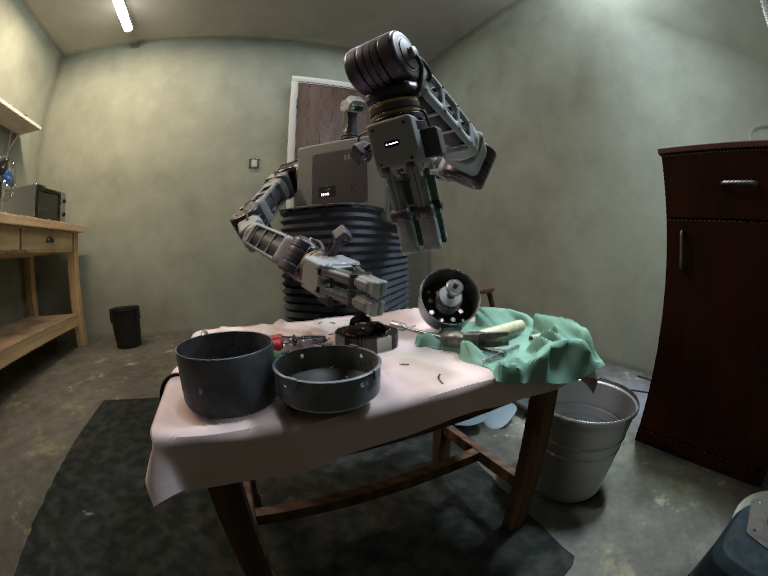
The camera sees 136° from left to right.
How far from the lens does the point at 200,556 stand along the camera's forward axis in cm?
42.7

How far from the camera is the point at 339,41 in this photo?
2286mm

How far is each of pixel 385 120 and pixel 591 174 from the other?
1.674 meters

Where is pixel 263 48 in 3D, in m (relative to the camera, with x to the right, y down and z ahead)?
(-1.035, -2.057, 2.118)

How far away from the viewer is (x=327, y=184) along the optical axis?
105.4 centimetres

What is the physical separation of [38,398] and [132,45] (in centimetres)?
273.8

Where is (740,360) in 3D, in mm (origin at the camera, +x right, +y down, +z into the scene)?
(943, 192, 463)

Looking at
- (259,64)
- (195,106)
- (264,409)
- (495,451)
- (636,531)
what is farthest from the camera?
(259,64)

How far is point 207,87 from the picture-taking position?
1988mm

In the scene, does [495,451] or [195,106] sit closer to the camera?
[495,451]

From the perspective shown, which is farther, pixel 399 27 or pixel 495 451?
pixel 399 27

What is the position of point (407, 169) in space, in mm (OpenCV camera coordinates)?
(27, -135, 352)

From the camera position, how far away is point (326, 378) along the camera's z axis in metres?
0.338

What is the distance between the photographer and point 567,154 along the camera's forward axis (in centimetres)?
159.1

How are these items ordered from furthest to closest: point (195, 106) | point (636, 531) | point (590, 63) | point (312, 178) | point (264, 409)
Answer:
point (195, 106)
point (590, 63)
point (312, 178)
point (636, 531)
point (264, 409)

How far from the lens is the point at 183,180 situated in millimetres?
2036

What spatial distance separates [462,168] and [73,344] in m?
2.799

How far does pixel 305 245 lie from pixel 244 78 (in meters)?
2.443

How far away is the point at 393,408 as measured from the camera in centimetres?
30.4

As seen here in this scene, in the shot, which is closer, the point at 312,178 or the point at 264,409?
the point at 264,409

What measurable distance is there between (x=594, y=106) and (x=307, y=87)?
2107 mm

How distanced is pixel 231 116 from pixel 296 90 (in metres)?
0.559

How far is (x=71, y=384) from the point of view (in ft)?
3.449
